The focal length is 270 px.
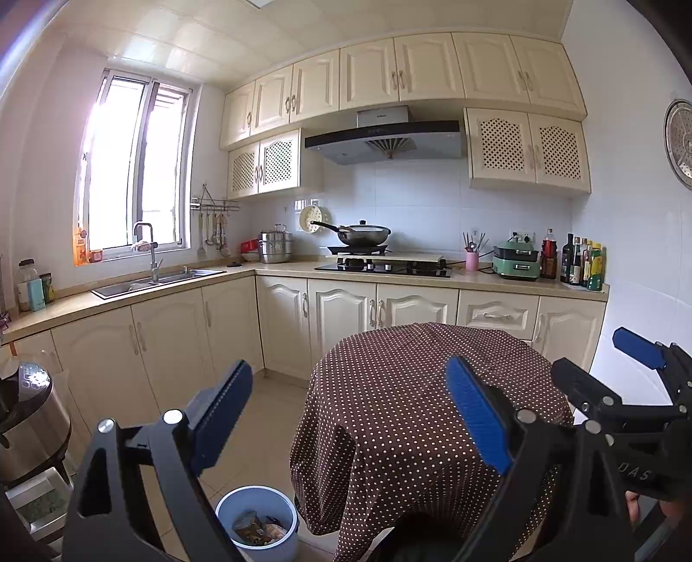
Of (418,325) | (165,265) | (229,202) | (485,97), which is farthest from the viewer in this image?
(229,202)

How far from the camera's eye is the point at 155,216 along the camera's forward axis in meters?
1.52

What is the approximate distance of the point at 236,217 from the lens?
2.10 m

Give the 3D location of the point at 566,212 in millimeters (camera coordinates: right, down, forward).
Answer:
(1442, -509, 1271)

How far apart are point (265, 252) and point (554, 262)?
195.8 centimetres

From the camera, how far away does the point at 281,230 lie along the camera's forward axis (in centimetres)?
197.7

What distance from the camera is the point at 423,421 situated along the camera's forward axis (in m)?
0.38

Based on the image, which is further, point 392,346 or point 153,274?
point 153,274

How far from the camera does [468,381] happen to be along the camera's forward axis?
0.10 meters

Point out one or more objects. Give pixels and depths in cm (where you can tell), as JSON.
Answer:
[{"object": "brown polka-dot cloth", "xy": [415, 402], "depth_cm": 43.2}, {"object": "steel rice cooker", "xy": [25, 424]}, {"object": "pale blue bin", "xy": [259, 517]}]

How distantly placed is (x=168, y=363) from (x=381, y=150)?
66.88 inches

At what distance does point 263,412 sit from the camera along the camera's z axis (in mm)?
1391

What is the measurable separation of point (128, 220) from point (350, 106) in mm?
1611

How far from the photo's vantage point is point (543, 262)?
1.25 metres

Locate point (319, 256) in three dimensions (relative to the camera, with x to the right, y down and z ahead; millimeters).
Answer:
(-222, -252, 2061)

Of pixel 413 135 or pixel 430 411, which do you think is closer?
pixel 430 411

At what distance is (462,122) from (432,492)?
1.75 metres

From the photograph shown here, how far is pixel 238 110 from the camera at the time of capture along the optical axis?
167.5 centimetres
